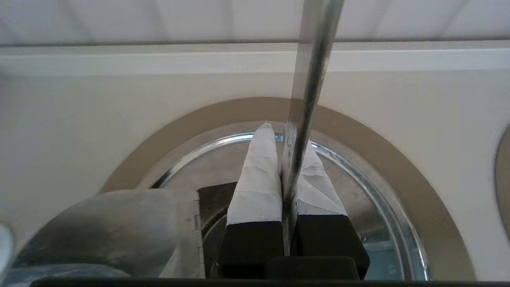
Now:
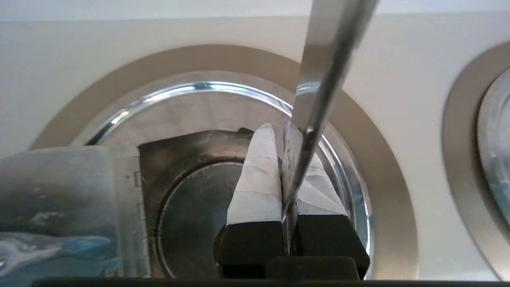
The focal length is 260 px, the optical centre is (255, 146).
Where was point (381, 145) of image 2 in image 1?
[428, 191]
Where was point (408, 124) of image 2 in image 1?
[453, 171]
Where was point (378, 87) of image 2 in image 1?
[419, 134]
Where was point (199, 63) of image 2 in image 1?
[249, 114]
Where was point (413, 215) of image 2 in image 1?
[472, 265]
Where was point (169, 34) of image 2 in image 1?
[221, 88]
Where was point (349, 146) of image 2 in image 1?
[396, 192]
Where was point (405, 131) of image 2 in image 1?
[451, 177]
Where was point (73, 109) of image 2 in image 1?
[137, 156]
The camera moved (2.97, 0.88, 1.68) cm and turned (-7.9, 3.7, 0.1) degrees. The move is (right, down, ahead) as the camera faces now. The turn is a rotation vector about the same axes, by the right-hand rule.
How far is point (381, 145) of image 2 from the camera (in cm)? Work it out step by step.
Same point in image 1: (428, 191)
Lens distortion: small
Corrected for the turn = (428, 191) rotated by (7.9, -3.7, -0.1) degrees = (403, 153)
Disparity in x = 403 - 381 = 22 px
Pixels from centre = 403 - 255 = 148 px
Depth = (focal length * move right - pixels from centre * move ahead) / disparity = (260 * 2.97 - 148 * 1.68) / 22 = (772.2 - 248.64) / 22 = 523.56 / 22 = 23.8 cm
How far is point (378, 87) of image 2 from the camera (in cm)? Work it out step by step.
Same point in image 1: (419, 134)
Lens distortion: small
Corrected for the turn = (419, 134) rotated by (7.9, -3.7, -0.1) degrees = (399, 98)
Disparity in x = 399 - 378 = 21 px
Pixels from centre = 399 - 255 = 144 px
Depth = (focal length * move right - pixels from centre * move ahead) / disparity = (260 * 2.97 - 144 * 1.68) / 21 = (772.2 - 241.92) / 21 = 530.28 / 21 = 25.3 cm
